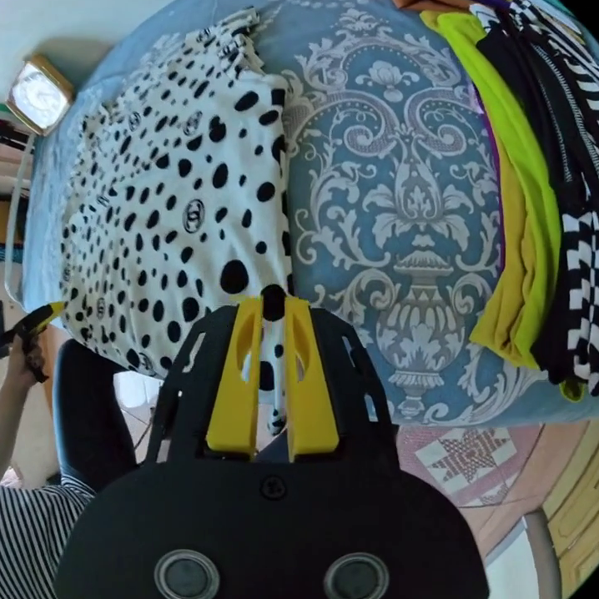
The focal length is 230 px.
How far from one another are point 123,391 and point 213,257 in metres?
2.119

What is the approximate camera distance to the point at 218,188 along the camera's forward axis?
30.4 centimetres

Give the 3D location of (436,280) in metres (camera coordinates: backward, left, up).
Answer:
(-0.228, -0.147, 0.021)

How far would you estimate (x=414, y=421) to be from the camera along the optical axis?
9.59 inches

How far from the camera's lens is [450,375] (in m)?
0.220

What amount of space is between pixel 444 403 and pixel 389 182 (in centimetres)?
25.6

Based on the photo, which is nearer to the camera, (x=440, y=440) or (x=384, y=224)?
(x=384, y=224)

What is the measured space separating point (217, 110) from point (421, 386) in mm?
484

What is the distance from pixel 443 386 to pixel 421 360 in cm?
4.1

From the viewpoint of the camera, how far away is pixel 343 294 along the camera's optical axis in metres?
0.259

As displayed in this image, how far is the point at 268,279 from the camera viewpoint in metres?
0.278

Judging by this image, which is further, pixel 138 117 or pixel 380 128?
pixel 138 117

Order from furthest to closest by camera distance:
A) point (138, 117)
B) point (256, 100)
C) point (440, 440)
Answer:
point (440, 440) > point (138, 117) > point (256, 100)

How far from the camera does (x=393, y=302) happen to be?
9.55 inches

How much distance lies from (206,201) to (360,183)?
8.64 inches

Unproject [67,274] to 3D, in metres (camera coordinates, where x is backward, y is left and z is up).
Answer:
(-0.510, 0.738, 0.091)

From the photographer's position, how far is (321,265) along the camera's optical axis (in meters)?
0.266

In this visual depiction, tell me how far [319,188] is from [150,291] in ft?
1.048

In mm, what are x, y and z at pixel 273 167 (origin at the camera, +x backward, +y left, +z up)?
(-260, 29, 162)

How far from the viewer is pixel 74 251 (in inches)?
19.09

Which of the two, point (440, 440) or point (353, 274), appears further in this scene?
point (440, 440)

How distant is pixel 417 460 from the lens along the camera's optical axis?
93.3 cm

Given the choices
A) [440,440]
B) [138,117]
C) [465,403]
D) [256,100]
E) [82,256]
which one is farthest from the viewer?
[440,440]
